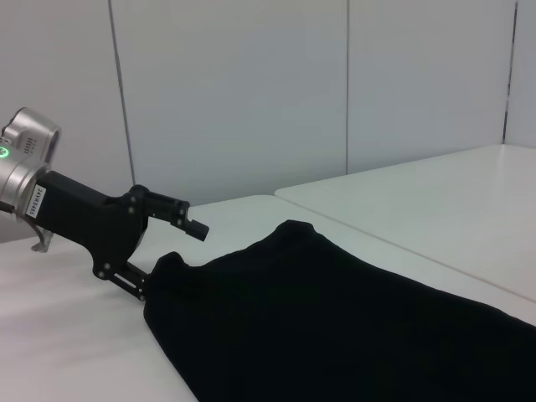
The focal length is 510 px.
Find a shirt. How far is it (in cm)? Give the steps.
Pixel: (352, 317)
Endpoints: (144, 311), (501, 311)
Size in the image = 501 − 144 = 357 px
Physical size ≈ 30.3 cm
Depth = focal length × physical size / size in the image = 510 × 30.3 / 357 = 43.3 cm
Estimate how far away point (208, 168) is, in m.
0.827
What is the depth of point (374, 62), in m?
0.915
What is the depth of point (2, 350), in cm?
40.6
